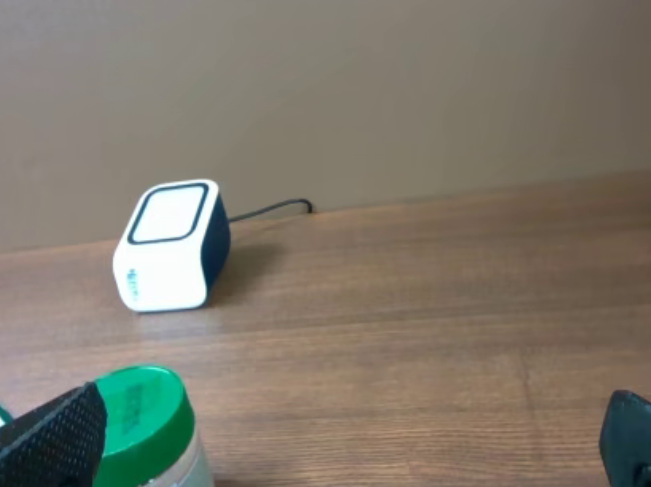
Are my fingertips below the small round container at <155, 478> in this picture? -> no
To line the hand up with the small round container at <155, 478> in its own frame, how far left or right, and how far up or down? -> left 9.2cm, then down 13.4cm
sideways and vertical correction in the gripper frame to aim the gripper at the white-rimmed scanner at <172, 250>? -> left 16.9cm, then down 14.9cm
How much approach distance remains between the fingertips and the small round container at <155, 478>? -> 9.4cm
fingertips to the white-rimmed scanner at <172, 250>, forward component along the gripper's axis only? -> 35.0cm
